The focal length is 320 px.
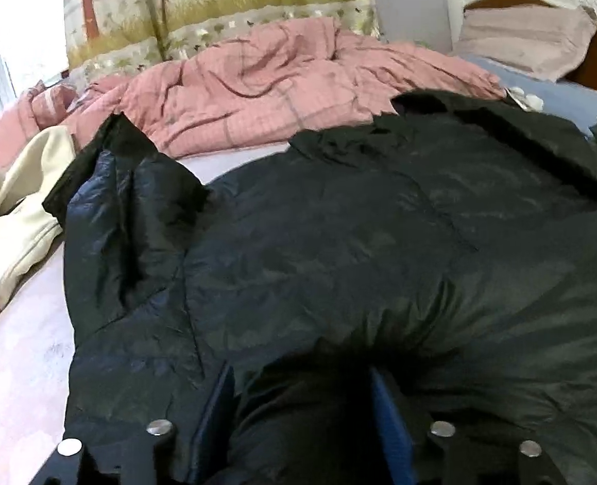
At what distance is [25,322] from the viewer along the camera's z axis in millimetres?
230

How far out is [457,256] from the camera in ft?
0.605

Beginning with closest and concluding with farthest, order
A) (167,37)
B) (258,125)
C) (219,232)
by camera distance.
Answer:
(219,232) → (258,125) → (167,37)

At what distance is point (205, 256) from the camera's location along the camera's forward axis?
23.0 centimetres

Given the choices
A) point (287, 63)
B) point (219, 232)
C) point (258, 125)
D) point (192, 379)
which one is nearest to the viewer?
point (192, 379)

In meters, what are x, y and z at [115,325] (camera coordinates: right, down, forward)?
(-0.114, 0.048, 0.169)

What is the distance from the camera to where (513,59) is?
1.932ft

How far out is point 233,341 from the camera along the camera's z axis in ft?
0.518

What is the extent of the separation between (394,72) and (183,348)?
1.867ft

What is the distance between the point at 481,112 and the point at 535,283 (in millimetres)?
267

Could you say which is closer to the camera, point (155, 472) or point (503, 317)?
point (155, 472)

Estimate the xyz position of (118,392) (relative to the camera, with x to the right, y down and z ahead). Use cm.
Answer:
(-9.6, 7.6, 13.3)

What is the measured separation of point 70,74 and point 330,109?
1.050 metres

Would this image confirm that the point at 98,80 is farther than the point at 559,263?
Yes

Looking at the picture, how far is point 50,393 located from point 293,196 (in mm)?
262

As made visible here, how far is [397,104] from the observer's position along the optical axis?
0.425 m

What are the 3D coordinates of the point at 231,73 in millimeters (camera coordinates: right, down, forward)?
(-139, -363, 595)

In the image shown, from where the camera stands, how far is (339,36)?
0.687 meters

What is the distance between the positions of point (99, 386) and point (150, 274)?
0.099 metres

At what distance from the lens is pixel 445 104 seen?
36.7 cm

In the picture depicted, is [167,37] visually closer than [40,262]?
No

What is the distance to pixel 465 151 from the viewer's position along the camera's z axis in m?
0.305

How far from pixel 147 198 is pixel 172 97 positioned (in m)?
0.406
